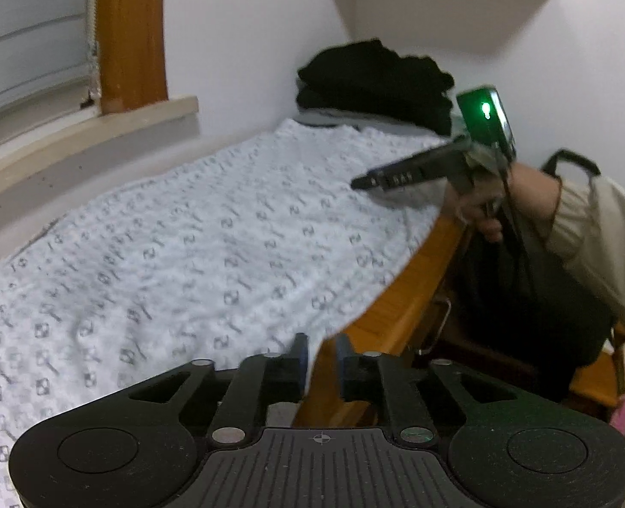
Operator: Measure how far the wooden table at (395, 300) and the spot at (166, 46) are from each other.
Robot: 46.7 centimetres
Operator: quick q: the spot at (167, 312) farther from cam than the wooden table at (395, 300)?
Robot: no
Operator: is the camera less than 19 centimetres away from the spot at (445, 217)
Robot: no
Operator: Need the camera-distance difference: the spot at (103, 139) minus the spot at (51, 266).
Robot: 8.7 centimetres
Operator: What is the direct line distance between the spot at (287, 45) and the spot at (51, 266)?
Robot: 59.5 centimetres
Operator: From the camera's point of view, which is nearer: the spot at (300, 212) or the spot at (287, 45)?
Robot: the spot at (300, 212)
